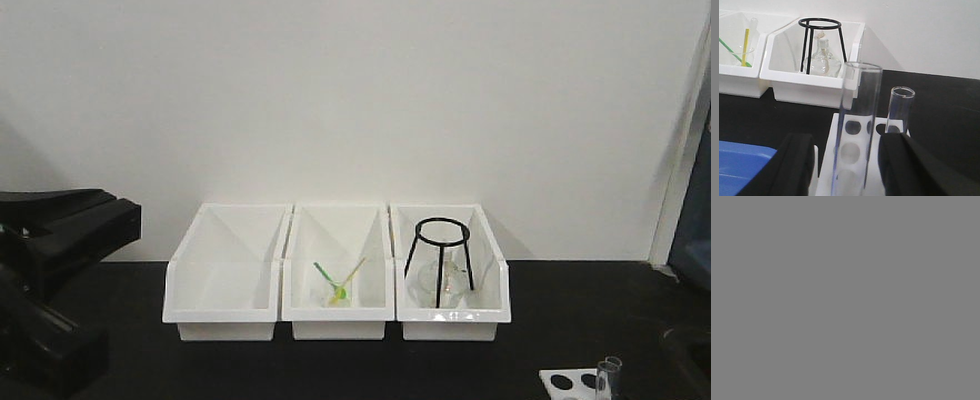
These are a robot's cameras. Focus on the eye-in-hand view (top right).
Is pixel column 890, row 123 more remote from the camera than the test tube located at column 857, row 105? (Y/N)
Y

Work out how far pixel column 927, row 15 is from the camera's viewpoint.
50.9cm

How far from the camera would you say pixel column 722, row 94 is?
40.8cm

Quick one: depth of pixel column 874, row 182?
15.4cm

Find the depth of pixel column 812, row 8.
52.8cm

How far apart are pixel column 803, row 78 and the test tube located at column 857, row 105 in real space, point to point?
25.7cm

